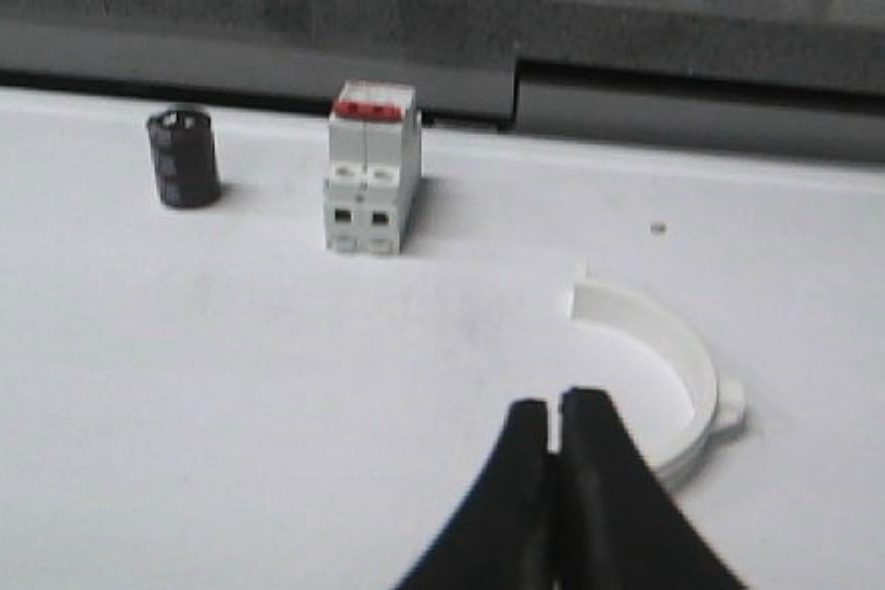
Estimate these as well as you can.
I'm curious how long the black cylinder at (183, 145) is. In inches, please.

1.9 in

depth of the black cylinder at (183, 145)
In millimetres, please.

479 mm

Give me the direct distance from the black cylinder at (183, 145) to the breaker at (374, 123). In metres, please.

0.096 m

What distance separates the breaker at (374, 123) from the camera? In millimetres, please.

465 mm

